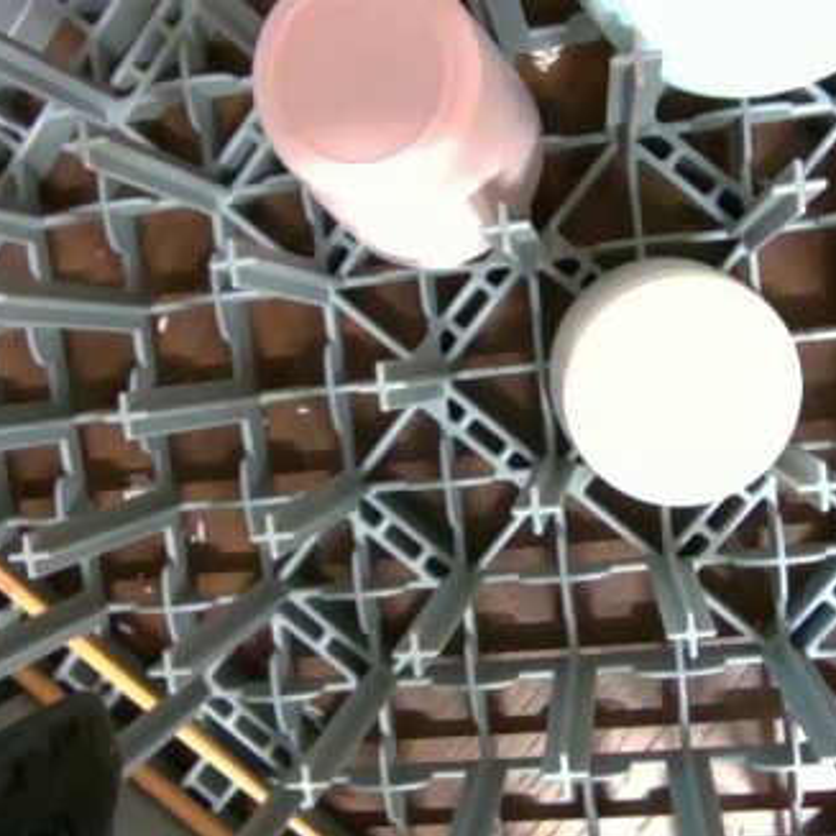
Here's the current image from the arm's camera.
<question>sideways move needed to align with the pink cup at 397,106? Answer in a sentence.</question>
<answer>Measured left/right from the fingertips, the pink cup at 397,106 sits 3 centimeters left.</answer>
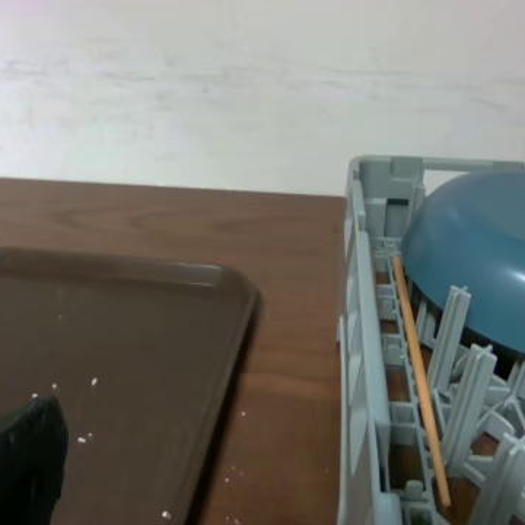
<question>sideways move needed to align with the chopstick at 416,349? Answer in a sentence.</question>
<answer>Measured left/right from the fingertips, the chopstick at 416,349 sits 9 centimeters right.</answer>
